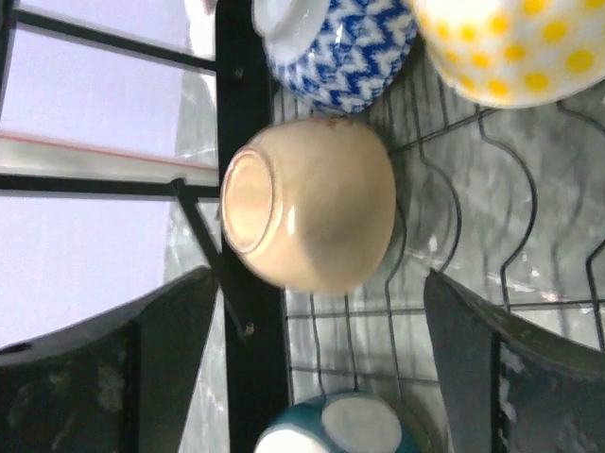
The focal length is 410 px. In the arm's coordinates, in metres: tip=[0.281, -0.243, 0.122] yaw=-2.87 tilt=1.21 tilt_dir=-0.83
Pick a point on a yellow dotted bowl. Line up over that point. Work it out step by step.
Yellow dotted bowl: pixel (518, 51)
Where the gripper would land: (477, 277)
Gap right in the picture ≈ 0.054 m
Gap up in the picture ≈ 0.083 m
Picture right, in the arm's axes = (cos(yaw), sin(yaw)) = (cos(-2.87), sin(-2.87)) = (-0.963, -0.268)
Picture up, in the arm's axes = (-sin(yaw), cos(yaw)) = (0.268, -0.963)
Move = gap right · picture right + gap up · picture up = 0.054 · (-0.963, -0.268) + 0.083 · (0.268, -0.963) = (-0.030, -0.094) m
Target = tip + move = (0.281, -0.243) + (-0.030, -0.094) = (0.251, -0.337) m
Length of the move = √((-0.030)² + (-0.094)²) = 0.099 m
Lined up before moving (within 0.02 m)? 0.099 ≥ 0.02, so no
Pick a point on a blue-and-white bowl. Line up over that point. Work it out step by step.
Blue-and-white bowl: pixel (337, 41)
Where the gripper would land: (477, 277)
Gap right in the picture ≈ -0.036 m
Gap up in the picture ≈ 0.121 m
Picture right, in the arm's axes = (cos(yaw), sin(yaw)) = (cos(-2.87), sin(-2.87)) = (-0.963, -0.268)
Picture up, in the arm's axes = (-sin(yaw), cos(yaw)) = (0.268, -0.963)
Move = gap right · picture right + gap up · picture up = -0.036 · (-0.963, -0.268) + 0.121 · (0.268, -0.963) = (0.067, -0.107) m
Target = tip + move = (0.281, -0.243) + (0.067, -0.107) = (0.348, -0.350) m
Length of the move = √(0.067² + (-0.107)²) = 0.126 m
Lined up before moving (within 0.02 m)? 0.126 ≥ 0.02, so no
